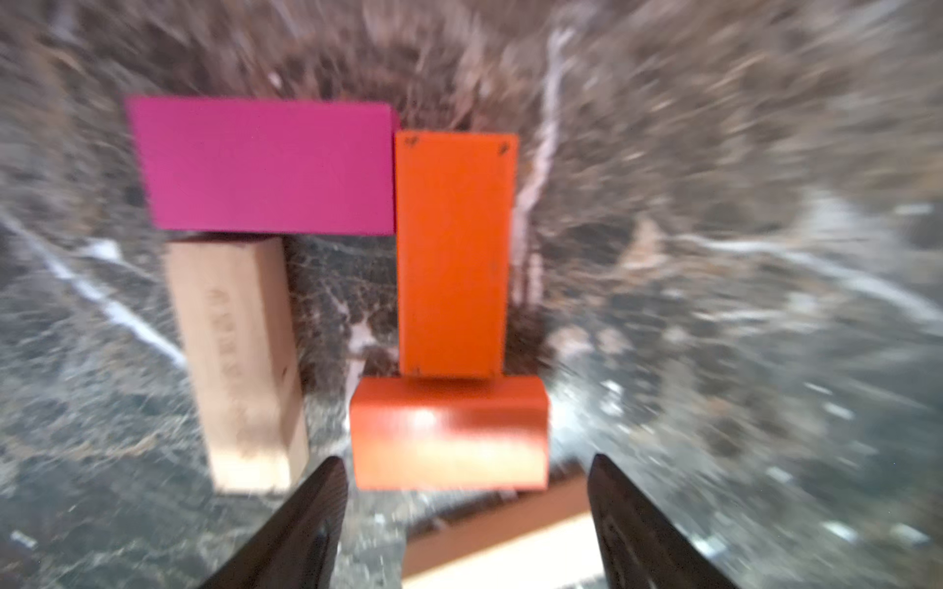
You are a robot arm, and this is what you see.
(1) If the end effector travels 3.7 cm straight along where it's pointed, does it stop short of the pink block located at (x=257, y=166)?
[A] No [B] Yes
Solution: [A]
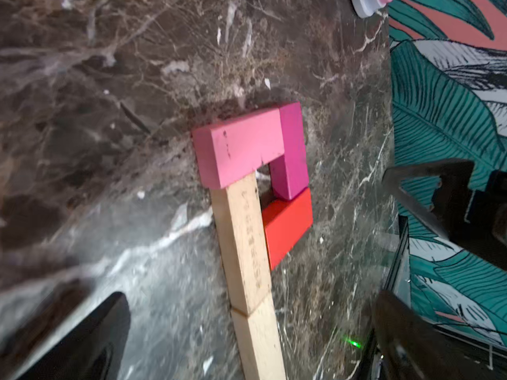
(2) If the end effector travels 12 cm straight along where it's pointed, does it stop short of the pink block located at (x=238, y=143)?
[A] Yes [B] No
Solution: [B]
